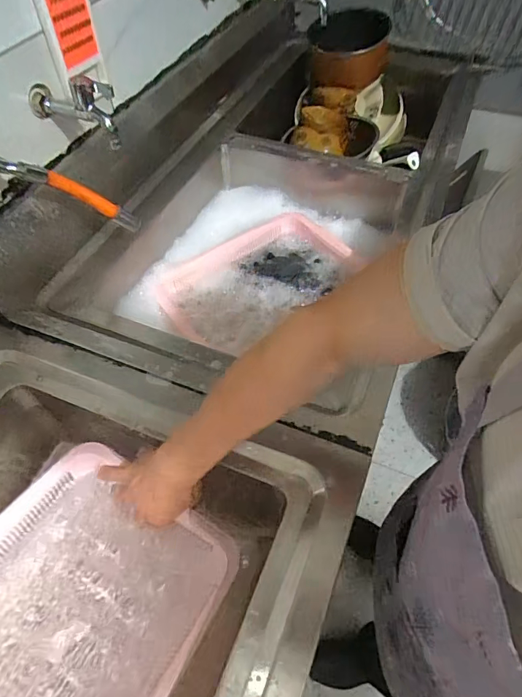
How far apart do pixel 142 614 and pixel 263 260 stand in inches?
26.48

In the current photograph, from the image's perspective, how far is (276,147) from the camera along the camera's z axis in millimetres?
970

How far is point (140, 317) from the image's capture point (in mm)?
805

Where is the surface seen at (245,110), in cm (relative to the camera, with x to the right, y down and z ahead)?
(-3.7, -58.9, 108.1)

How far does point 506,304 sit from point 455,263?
4.1 centimetres

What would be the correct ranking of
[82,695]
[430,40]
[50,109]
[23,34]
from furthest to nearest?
[430,40] > [50,109] > [23,34] > [82,695]

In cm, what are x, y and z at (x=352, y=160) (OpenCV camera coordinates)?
(18.9, -39.0, 90.1)

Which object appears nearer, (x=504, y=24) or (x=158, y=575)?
(x=158, y=575)

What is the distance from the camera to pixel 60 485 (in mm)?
599

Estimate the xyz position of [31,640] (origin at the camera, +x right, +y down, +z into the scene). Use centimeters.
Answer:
(-27.1, 34.5, 51.5)

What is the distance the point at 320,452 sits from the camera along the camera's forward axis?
0.528 meters

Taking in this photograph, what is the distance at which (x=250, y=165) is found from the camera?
1038 millimetres

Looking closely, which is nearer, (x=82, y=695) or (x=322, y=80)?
(x=82, y=695)

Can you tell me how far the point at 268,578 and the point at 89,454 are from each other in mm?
294

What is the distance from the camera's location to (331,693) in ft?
3.758

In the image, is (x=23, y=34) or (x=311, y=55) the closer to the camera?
(x=23, y=34)

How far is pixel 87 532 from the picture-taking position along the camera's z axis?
57.2 centimetres

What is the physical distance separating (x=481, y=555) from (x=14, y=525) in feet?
1.794

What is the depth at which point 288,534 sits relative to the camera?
18.94 inches

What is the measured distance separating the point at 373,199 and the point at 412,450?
3.071ft

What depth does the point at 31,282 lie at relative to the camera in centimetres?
67.6

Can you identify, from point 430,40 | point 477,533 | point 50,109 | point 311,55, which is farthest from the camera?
point 430,40

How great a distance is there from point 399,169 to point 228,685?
2.897 ft
